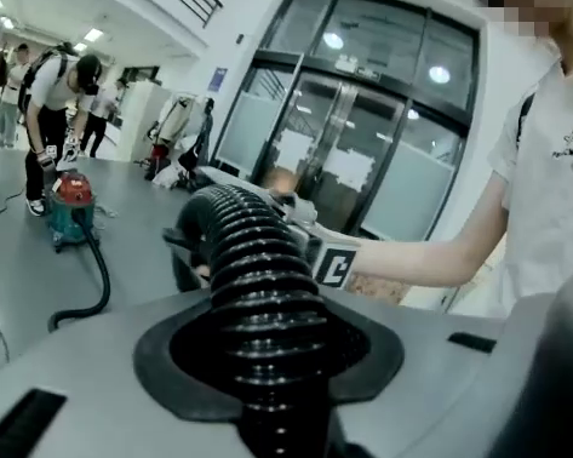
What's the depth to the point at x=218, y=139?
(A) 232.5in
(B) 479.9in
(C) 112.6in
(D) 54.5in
(C) 112.6in

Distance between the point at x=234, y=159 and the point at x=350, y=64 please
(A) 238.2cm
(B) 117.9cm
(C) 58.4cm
(A) 238.2cm

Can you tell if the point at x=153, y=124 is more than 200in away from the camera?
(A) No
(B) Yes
(A) No

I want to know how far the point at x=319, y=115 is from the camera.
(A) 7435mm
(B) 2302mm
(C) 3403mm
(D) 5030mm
(B) 2302mm

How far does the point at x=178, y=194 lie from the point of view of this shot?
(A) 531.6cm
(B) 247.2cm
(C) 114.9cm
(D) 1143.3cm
(B) 247.2cm

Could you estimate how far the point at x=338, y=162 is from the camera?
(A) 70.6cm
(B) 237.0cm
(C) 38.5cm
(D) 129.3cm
(B) 237.0cm

